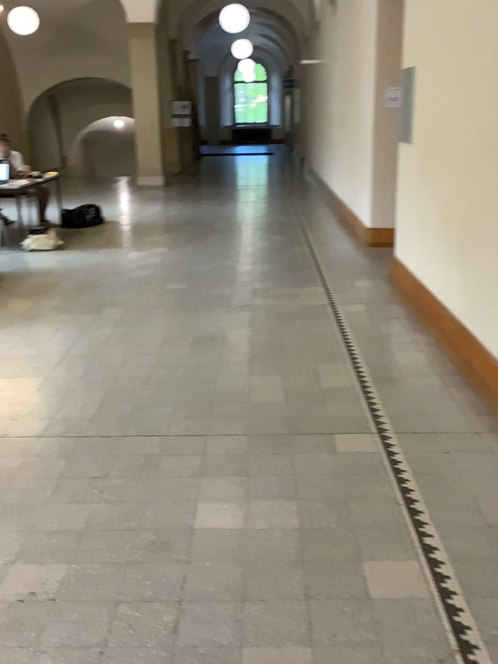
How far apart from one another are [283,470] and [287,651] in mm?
1083

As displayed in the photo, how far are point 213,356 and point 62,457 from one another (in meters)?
1.44

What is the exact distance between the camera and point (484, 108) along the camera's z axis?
3648 millimetres

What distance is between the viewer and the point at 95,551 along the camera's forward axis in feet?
8.42

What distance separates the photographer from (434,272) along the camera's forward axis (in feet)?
15.9

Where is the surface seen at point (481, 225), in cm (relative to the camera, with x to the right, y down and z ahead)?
(124, -57, 377)

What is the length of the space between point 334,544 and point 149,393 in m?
1.67

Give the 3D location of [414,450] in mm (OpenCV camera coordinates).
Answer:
(756, 539, 3279)

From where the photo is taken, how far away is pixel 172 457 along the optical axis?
3.26m

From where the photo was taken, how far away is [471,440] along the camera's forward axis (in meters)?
3.37

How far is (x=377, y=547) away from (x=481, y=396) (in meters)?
1.52

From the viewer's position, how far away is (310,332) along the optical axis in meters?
4.93

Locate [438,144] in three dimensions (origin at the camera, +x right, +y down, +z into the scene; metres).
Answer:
(1.24, -1.23, 4.64)

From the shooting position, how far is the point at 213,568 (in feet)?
8.10

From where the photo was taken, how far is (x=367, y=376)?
418 cm

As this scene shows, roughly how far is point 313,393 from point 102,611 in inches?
76.6

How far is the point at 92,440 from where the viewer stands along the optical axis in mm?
3424
